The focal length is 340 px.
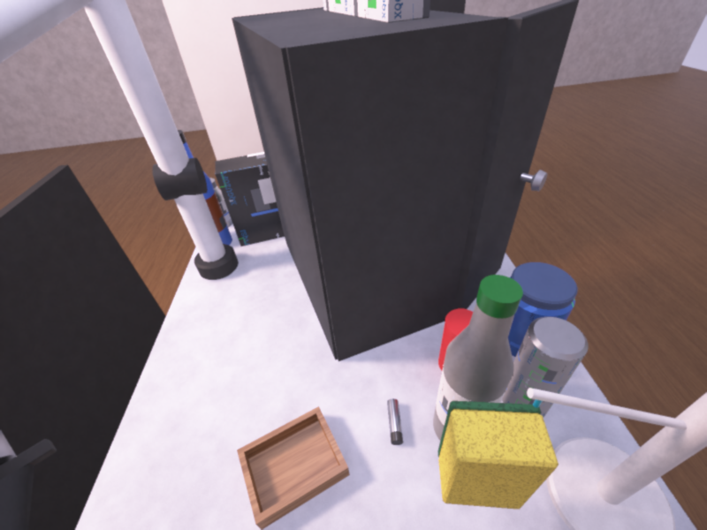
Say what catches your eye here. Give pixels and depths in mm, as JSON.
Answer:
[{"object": "battery", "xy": [394, 421], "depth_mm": 400}, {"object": "tray", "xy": [291, 466], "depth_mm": 380}, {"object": "bottle", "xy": [481, 350], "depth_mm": 281}, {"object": "can", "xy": [545, 360], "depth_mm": 329}]

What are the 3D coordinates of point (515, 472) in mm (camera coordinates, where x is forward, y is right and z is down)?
(220, 105, 134)

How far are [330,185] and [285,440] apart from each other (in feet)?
0.988

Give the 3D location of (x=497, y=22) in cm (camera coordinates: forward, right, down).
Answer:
(27.8, 11.8, -19.8)

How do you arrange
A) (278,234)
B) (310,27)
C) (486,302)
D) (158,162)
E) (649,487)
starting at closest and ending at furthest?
(486,302)
(310,27)
(649,487)
(158,162)
(278,234)

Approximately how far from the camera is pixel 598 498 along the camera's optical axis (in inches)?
13.04

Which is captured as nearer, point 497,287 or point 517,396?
point 497,287

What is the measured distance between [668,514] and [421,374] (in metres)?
0.261

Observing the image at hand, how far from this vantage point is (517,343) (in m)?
0.447

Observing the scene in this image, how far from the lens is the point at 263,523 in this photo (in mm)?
334

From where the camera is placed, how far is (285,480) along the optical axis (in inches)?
14.57

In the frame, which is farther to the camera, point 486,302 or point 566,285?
point 566,285

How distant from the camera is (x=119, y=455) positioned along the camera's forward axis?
1.327 feet

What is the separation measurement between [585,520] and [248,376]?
1.325ft

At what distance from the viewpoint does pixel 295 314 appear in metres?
0.554

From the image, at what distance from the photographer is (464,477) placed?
234 mm

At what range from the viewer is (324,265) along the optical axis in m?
0.365

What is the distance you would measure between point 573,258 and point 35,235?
78.30 inches
